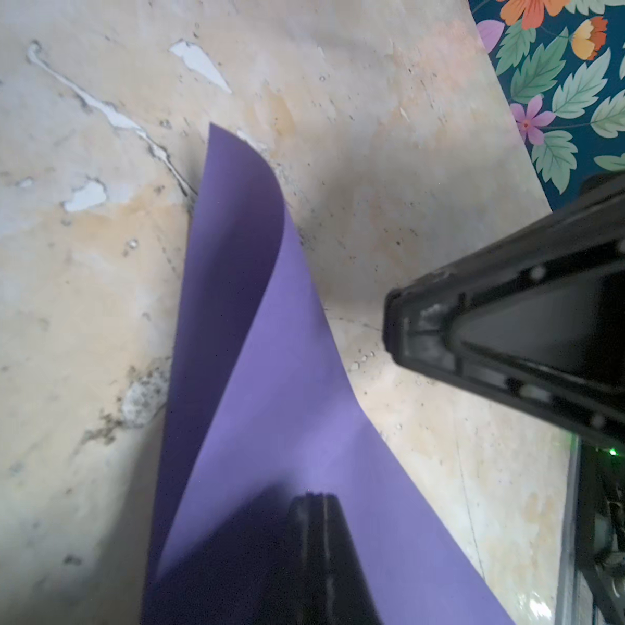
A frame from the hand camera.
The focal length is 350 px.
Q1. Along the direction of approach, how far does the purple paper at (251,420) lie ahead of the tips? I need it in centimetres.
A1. Approximately 0.9 centimetres.

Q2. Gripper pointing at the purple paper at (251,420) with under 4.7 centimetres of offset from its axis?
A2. Yes.

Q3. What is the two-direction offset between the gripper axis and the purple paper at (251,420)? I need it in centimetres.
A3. Left 1.9 centimetres, then up 2.3 centimetres.

